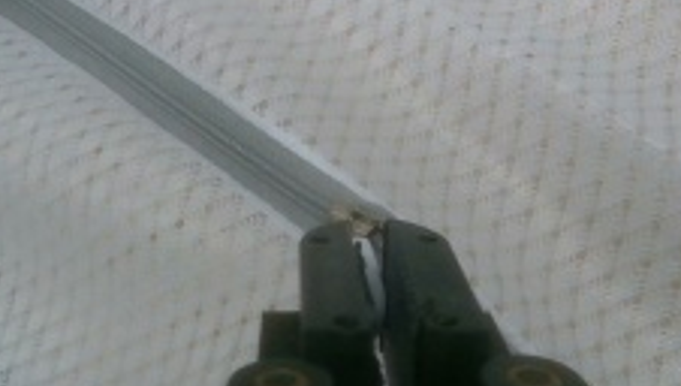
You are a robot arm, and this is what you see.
Range to the point at (230, 251)? Tell me briefly.
=> I'd estimate 0.167 metres.
Where in the image do you see the zipper, and how far from the camera (in m)?
=> (125, 64), 0.188 metres
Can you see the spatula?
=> Nope.
I'd like the distance from the camera to the point at (106, 363). Tell me briefly.
=> Somewhere near 0.168 metres.
